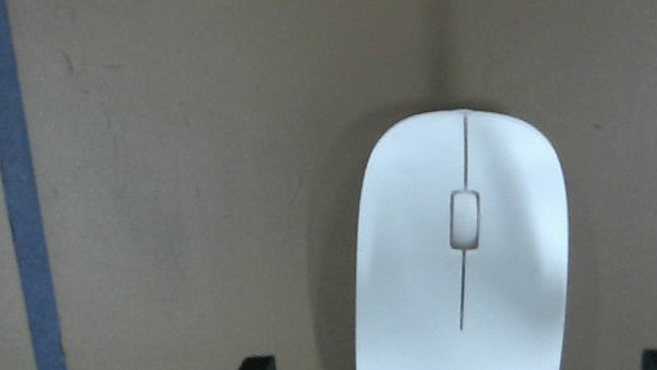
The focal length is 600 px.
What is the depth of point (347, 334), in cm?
19.6
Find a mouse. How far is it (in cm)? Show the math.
Position in the image: (464, 218)
Endpoints: (355, 283), (565, 286)
Span in the image = sqrt((565 - 355)**2 + (286 - 283)**2) = 210 px
Physical span ~ 6.0 cm
Distance from the camera = focal length * physical span / span in the image = 600 * 6.0 / 210 = 17.1 cm
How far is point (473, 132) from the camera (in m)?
0.17
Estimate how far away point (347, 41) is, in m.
0.17
